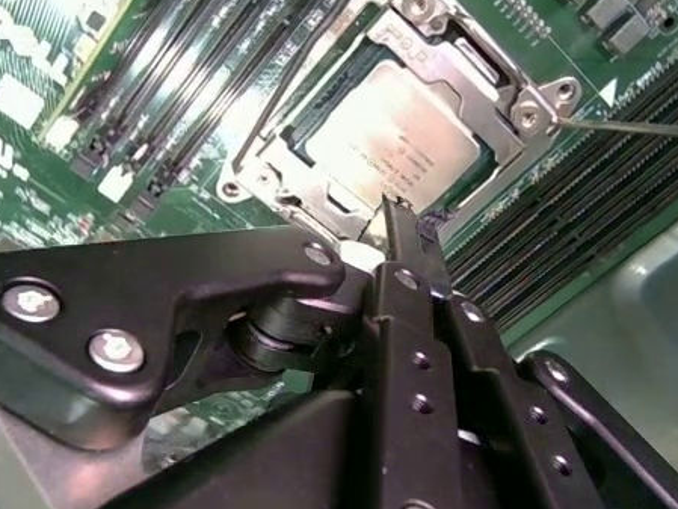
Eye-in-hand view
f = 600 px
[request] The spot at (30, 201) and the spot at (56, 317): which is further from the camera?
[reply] spot at (30, 201)
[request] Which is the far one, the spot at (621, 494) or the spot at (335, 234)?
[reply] spot at (335, 234)
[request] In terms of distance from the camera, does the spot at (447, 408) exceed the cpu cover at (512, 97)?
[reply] no
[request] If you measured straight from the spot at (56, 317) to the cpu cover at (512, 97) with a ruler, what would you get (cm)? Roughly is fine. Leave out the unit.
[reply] 15
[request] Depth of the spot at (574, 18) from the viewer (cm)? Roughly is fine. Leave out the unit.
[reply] 17
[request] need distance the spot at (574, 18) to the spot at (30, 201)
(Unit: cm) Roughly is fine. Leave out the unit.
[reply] 18
